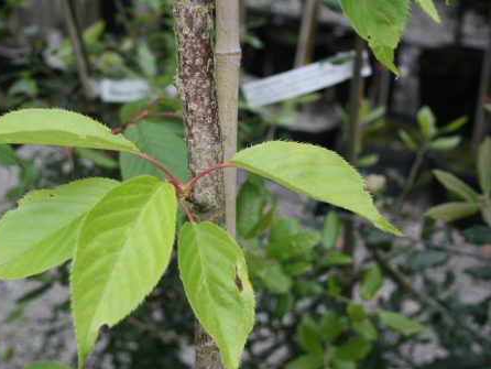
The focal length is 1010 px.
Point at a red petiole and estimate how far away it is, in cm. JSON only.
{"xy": [178, 184], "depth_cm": 47.8}
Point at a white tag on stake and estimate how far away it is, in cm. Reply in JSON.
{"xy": [303, 79], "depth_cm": 97.5}
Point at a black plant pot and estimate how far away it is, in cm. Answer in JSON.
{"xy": [450, 82], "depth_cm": 321.7}
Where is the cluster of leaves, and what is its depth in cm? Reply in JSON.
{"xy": [144, 231], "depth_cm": 43.8}
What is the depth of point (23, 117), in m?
0.453
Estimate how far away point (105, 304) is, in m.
0.423
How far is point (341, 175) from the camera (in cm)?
45.1
